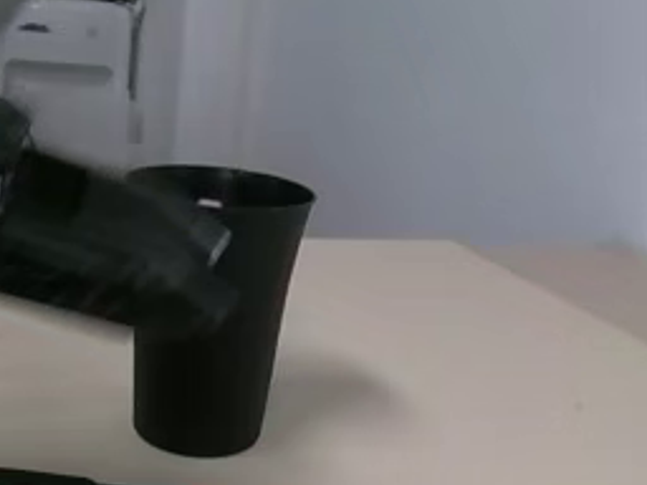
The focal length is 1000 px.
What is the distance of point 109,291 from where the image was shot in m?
0.30

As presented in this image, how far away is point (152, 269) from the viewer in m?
0.31

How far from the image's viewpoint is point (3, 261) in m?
0.29

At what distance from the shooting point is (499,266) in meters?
0.86

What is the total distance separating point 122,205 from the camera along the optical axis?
314 mm

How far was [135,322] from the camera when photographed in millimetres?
315

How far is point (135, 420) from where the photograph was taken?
17.89 inches

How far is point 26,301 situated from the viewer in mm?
306

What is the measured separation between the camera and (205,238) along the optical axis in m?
0.33
